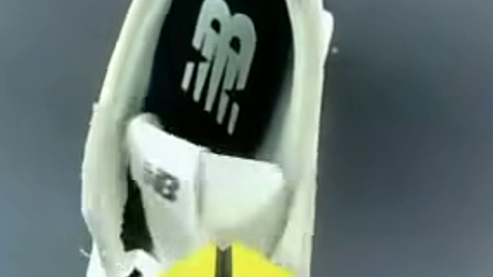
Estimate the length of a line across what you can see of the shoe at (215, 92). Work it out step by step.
Actual span ≈ 7.6 cm
Endpoints: (104, 82), (321, 102)
Span in the image = √((321 − 104)² + (102 − 82)²) = 218 px
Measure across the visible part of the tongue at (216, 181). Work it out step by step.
Actual span ≈ 5.0 cm
Endpoints: (139, 189), (282, 176)
Span in the image = √((282 − 139)² + (189 − 176)²) = 144 px
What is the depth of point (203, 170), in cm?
11.4
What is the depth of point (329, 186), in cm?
19.9
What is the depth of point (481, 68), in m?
0.190
